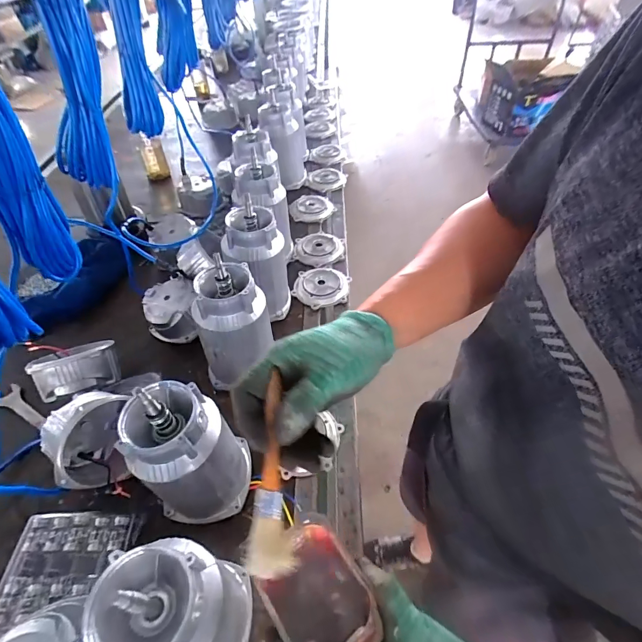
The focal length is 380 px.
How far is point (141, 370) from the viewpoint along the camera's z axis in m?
0.779

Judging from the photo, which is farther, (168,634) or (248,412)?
(168,634)

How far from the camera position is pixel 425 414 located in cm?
52.8

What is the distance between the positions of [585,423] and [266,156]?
90.3 cm

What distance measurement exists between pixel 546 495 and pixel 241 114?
1.711 meters

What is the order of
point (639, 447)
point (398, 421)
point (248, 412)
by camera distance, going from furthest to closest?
point (398, 421)
point (248, 412)
point (639, 447)

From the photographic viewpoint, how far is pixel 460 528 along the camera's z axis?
1.416ft

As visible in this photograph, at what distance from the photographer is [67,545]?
52.1 cm

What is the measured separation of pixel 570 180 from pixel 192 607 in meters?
0.450

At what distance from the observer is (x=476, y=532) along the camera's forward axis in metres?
0.398

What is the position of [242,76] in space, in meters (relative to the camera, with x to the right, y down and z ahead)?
(-0.362, -1.123, 1.734)

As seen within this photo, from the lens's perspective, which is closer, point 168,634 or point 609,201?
point 609,201

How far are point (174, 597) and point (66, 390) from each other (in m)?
0.423

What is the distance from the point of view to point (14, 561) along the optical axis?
0.513 meters

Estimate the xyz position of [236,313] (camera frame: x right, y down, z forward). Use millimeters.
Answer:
(-130, -12, 582)

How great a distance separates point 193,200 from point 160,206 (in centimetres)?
14.1

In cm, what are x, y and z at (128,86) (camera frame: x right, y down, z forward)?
(-38.7, -47.2, 76.1)

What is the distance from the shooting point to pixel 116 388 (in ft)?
2.243

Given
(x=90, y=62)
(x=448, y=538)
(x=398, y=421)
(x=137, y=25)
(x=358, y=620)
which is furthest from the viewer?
(x=398, y=421)

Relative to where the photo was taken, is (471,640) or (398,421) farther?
(398,421)

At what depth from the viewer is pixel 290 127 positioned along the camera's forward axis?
42.37 inches

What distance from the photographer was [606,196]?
0.221 meters

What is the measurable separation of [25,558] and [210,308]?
41.9 centimetres
